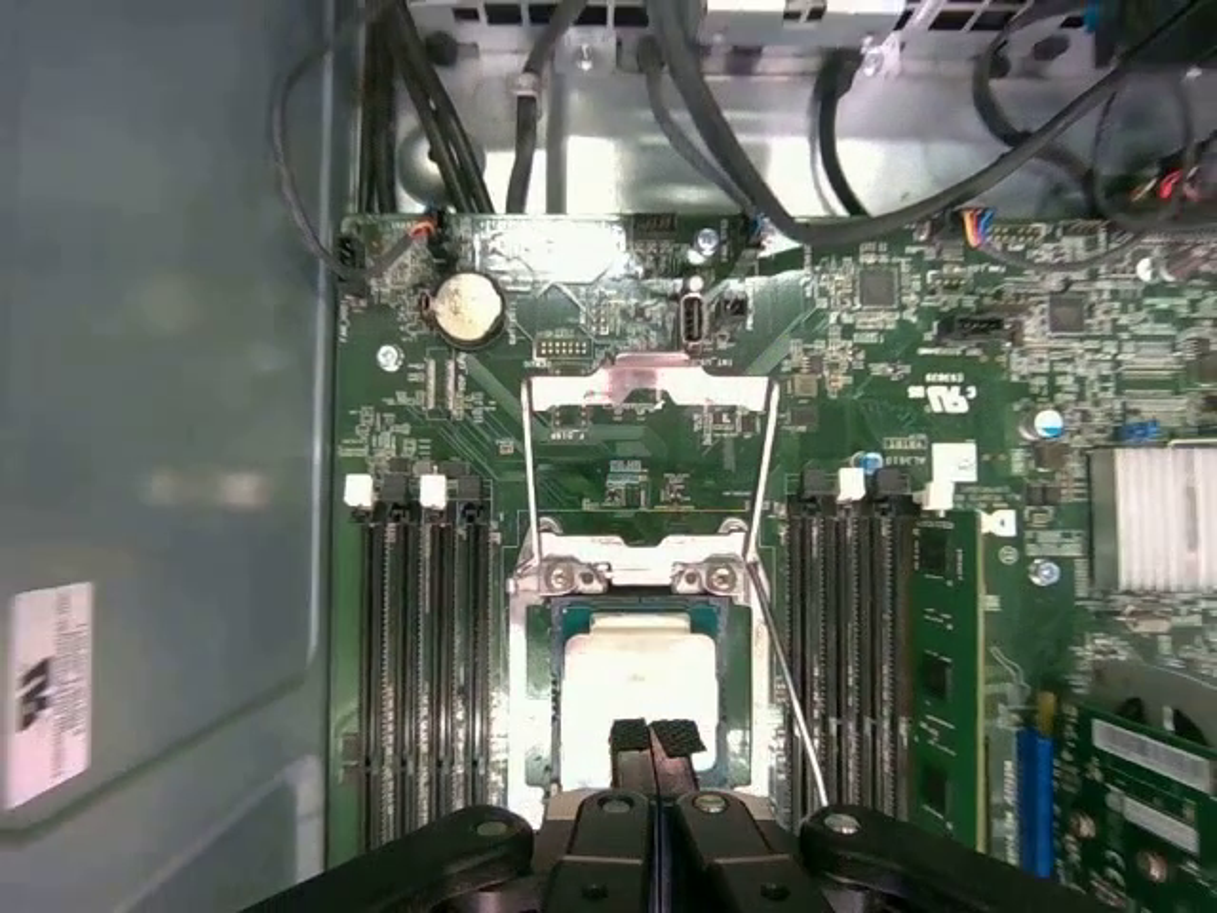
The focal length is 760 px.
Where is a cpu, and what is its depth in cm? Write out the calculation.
Location: (639, 681)
Edges: (560, 701), (719, 701)
Size in the image = 719 - 560 = 159 px
Actual size ≈ 4.5 cm
Depth = focal length * actual size / size in the image = 760 * 4.5 / 159 = 21.5 cm
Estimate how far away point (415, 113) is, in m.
0.24
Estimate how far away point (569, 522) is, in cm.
22.3
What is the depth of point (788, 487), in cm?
22.3
